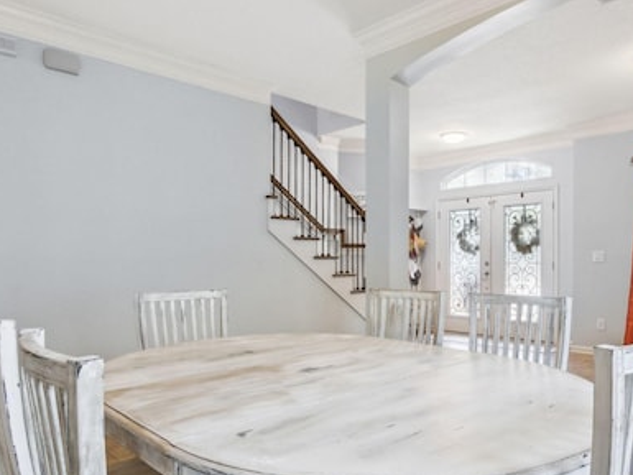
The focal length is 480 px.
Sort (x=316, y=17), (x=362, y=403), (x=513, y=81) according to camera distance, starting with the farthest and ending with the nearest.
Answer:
(x=513, y=81) > (x=316, y=17) > (x=362, y=403)

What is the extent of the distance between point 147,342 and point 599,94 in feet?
14.5

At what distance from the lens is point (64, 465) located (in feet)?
2.55

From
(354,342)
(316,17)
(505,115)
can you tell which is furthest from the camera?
(505,115)

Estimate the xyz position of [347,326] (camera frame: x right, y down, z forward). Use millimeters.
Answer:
(326, 882, 4675)

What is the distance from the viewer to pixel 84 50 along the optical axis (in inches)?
139

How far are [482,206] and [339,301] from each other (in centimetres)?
303

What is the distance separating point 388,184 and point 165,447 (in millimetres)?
2473

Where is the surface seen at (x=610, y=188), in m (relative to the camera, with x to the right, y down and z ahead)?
(3.33, -0.56, 5.03)

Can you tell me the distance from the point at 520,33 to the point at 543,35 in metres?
0.17

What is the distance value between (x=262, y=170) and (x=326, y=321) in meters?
1.50

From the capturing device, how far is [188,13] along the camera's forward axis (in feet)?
10.6

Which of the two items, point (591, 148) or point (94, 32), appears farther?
point (591, 148)

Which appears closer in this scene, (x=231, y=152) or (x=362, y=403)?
(x=362, y=403)

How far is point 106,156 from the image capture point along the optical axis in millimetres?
3565

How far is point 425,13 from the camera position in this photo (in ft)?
9.55

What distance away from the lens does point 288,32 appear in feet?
11.0

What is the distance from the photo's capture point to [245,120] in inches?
166

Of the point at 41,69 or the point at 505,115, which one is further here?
the point at 505,115

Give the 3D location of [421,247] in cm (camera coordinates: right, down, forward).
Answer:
(163, 16, 716)

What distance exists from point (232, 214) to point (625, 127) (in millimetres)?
4264

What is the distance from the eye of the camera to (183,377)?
153cm

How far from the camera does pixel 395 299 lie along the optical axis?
2.41m
